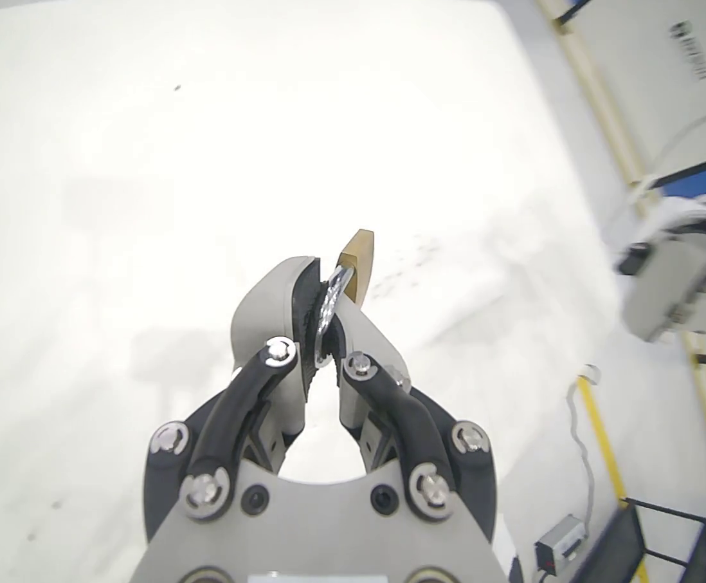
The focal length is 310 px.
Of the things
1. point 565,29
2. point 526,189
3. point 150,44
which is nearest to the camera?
point 150,44

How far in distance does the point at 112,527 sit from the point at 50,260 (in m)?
0.180

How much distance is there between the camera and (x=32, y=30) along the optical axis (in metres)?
0.179

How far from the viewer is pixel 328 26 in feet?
1.021

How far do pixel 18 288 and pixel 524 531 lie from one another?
1.696 m

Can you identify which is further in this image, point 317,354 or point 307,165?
point 307,165

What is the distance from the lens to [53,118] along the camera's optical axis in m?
0.184

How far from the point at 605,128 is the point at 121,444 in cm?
303.6

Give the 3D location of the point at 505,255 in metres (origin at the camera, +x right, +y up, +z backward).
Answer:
(0.195, 0.046, -0.405)

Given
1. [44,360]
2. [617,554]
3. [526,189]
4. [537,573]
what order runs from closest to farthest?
[44,360], [526,189], [537,573], [617,554]

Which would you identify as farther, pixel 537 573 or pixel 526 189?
pixel 537 573

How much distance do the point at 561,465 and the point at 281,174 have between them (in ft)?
5.739

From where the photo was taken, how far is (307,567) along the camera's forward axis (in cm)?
5.0

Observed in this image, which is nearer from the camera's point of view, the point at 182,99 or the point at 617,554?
the point at 182,99

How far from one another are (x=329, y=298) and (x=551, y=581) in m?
1.890

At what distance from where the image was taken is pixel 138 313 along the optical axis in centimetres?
20.0

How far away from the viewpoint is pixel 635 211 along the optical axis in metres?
2.182

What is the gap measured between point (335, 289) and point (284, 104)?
0.241m

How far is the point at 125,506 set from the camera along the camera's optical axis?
185mm

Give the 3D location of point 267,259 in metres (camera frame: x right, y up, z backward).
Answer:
(-0.070, 0.026, -0.249)

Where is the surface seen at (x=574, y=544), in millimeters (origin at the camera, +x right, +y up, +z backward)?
(970, -1102, -1325)

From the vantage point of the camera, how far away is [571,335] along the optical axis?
1.532ft

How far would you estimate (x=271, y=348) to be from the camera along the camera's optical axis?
0.282 feet
